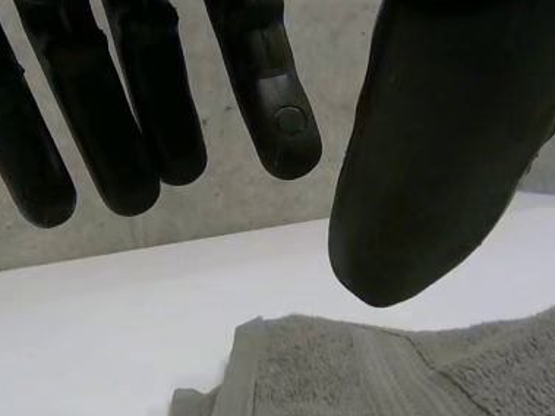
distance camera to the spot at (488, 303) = 43.7 cm
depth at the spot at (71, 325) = 43.0 cm
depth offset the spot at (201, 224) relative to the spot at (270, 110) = 61.6 cm
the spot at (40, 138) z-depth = 12.9 cm
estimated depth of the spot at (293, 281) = 52.7 cm
